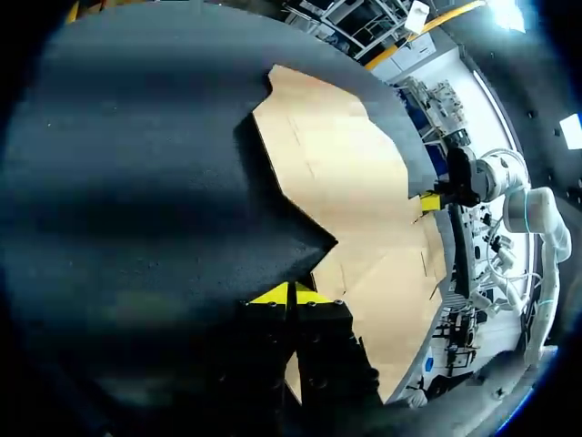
The difference in camera distance, the spot at (406, 187) minus the spot at (252, 239), is 0.16 m.
The distance of the spot at (376, 67) from the spot at (406, 187) is about 3.97 m.
The depth of the spot at (228, 165) is 0.11 m.
Of the spot at (326, 67) and the spot at (215, 287), the one sitting further away is the spot at (326, 67).
The depth of the spot at (325, 182) is 0.15 m.
As far as I can tell, the spot at (376, 67) is 2.68 m from the camera.
